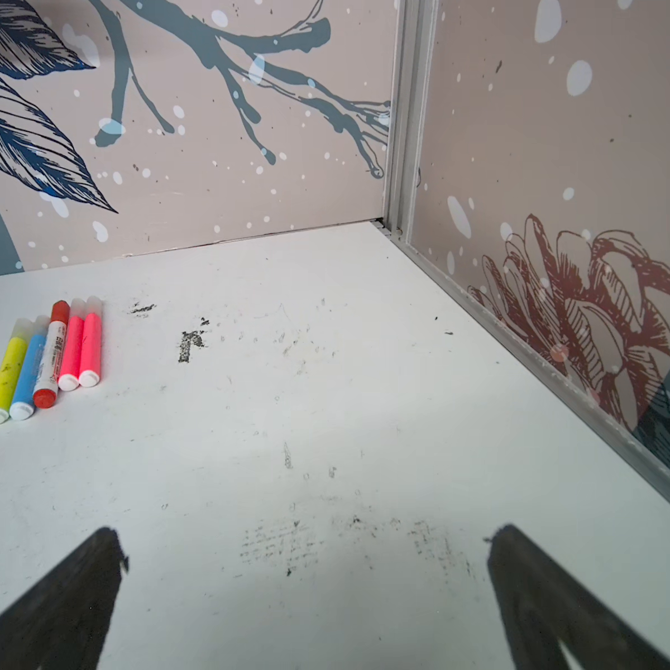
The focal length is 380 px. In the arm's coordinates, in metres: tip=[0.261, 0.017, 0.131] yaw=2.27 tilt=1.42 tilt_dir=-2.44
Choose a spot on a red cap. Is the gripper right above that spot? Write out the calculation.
Red cap: at (59, 310)
Going straight down, the gripper lands: below the picture
Error right in the picture ~ -0.257 m
Error up in the picture ~ 0.288 m
Picture right, in the arm's axes = (cos(yaw), sin(yaw)) = (cos(2.27), sin(2.27)) = (-0.644, 0.765)
Picture up, in the arm's axes = (-sin(yaw), cos(yaw)) = (-0.765, -0.644)
Move = error right * picture right + error up * picture up = -0.257 * (-0.644, 0.765) + 0.288 * (-0.765, -0.644) = (-0.055, -0.382) m
Goal = tip + move = (0.261, 0.017) + (-0.055, -0.382) = (0.206, -0.365) m
Length of the move = sqrt((-0.055)**2 + (-0.382)**2) = 0.386 m
Lined up (within 0.02 m)? 0.386 >= 0.02, so no
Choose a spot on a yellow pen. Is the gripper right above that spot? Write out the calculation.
Yellow pen: at (22, 328)
Going straight down, the gripper lands: below the picture
Error right in the picture ~ -0.287 m
Error up in the picture ~ 0.268 m
Picture right, in the arm's axes = (cos(yaw), sin(yaw)) = (cos(2.27), sin(2.27)) = (-0.644, 0.765)
Picture up, in the arm's axes = (-sin(yaw), cos(yaw)) = (-0.765, -0.644)
Move = error right * picture right + error up * picture up = -0.287 * (-0.644, 0.765) + 0.268 * (-0.765, -0.644) = (-0.020, -0.392) m
Goal = tip + move = (0.261, 0.017) + (-0.020, -0.392) = (0.241, -0.375) m
Length of the move = sqrt((-0.020)**2 + (-0.392)**2) = 0.393 m
Lined up (within 0.02 m)? 0.393 >= 0.02, so no
